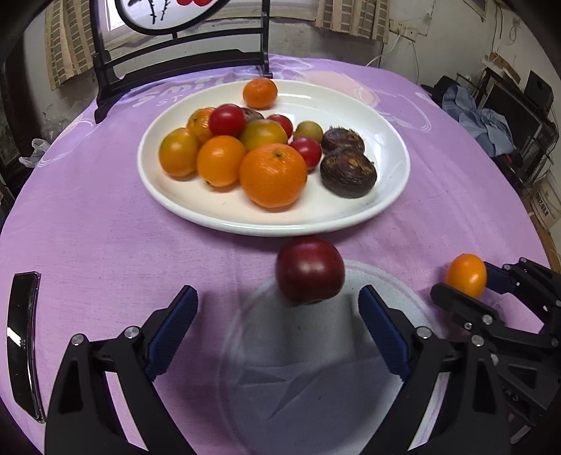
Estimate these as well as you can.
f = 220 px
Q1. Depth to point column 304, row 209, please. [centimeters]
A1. 15.4 cm

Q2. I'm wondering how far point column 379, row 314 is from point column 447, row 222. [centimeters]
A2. 15.6 cm

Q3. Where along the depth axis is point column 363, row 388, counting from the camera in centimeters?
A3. 9.6 cm

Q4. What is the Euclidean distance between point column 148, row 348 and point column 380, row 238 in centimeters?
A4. 16.3 cm

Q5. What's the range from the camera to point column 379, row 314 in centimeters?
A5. 8.6 cm

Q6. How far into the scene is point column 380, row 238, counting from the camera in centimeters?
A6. 15.5 cm

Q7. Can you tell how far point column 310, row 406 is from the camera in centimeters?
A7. 9.0 cm

